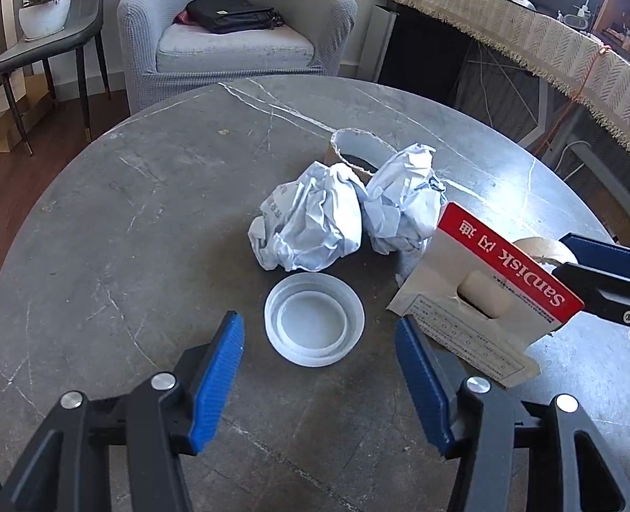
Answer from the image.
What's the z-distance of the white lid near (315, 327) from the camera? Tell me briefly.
Depth: 13.5 cm.

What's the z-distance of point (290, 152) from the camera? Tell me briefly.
Depth: 20.8 cm.

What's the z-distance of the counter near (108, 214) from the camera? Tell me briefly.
Depth: 15.1 cm.

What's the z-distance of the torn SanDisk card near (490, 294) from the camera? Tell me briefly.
Depth: 11.2 cm.

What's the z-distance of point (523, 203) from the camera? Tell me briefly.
Depth: 22.5 cm.

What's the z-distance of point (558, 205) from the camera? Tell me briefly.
Depth: 23.7 cm.

